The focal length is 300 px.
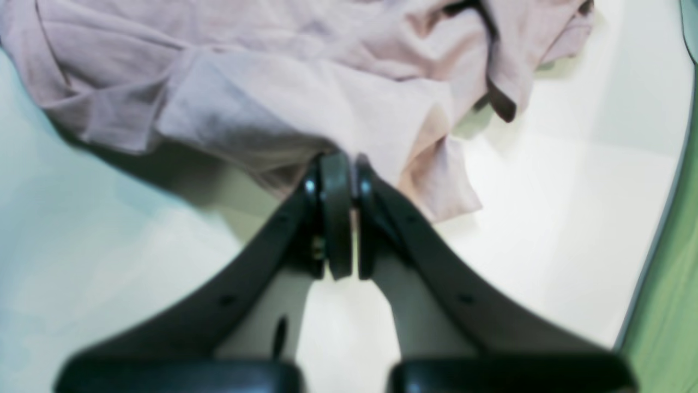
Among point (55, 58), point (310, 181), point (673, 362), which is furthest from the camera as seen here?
point (673, 362)

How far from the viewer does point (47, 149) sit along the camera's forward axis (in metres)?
0.158

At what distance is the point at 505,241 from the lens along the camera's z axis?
0.221 m

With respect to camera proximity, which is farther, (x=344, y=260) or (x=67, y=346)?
(x=67, y=346)

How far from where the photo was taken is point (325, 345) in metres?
0.187

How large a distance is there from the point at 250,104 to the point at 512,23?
16.4cm

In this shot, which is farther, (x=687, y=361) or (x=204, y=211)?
(x=687, y=361)

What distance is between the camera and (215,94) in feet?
0.391

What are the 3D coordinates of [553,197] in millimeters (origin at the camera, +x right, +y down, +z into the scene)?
(159, 0, 232)

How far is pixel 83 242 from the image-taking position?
160mm

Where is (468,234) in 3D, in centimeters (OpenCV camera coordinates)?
(8.5, 2.7, 21.5)

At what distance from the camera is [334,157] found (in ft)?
0.325

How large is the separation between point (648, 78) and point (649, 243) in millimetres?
146

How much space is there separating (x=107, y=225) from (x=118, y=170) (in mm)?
31

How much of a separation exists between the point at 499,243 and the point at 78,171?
0.269 meters

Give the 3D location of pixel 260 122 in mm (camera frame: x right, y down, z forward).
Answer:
(-34, -29, 115)

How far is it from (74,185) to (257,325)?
169mm

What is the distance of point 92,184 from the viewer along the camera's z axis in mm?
162

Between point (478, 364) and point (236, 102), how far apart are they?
4.57 inches

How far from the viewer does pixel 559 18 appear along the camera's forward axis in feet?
0.667

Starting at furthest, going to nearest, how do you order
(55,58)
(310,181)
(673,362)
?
(673,362) > (55,58) > (310,181)

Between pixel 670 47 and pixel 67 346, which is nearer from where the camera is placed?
pixel 67 346

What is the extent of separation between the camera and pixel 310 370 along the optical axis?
0.185 m
